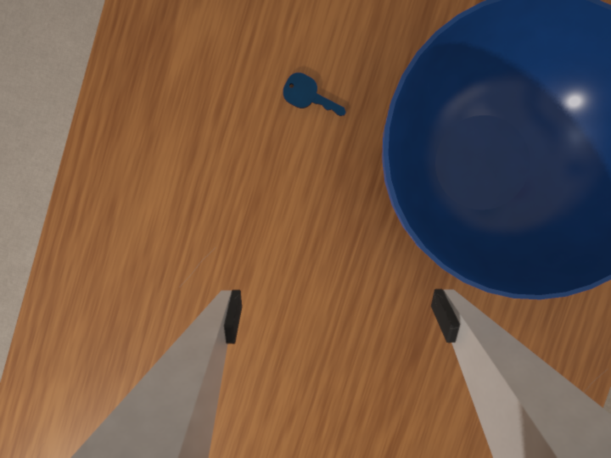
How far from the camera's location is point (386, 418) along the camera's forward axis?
0.349 meters

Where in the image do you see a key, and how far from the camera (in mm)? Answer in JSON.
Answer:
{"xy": [307, 94], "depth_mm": 334}

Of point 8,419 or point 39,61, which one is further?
point 39,61

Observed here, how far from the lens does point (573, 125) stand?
0.314 meters

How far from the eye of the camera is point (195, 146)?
1.119 feet

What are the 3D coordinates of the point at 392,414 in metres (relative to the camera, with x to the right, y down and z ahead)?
(0.077, 0.165, 0.349)

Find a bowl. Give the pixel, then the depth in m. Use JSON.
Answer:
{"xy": [508, 147], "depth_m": 0.333}

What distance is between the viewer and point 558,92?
310mm

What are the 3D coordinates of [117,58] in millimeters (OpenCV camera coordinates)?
(-162, -147, 338)

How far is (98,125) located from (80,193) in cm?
6.2

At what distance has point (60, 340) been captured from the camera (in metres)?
0.351

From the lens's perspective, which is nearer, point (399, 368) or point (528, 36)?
point (528, 36)

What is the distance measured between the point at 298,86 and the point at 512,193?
204mm

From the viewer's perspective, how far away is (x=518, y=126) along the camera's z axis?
1.087 feet

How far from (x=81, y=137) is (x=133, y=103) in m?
0.055

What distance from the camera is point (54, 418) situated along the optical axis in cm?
35.4

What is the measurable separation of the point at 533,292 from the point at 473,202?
3.87 inches

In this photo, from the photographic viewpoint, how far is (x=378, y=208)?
1.118 ft

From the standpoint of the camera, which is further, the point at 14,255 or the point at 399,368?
the point at 14,255
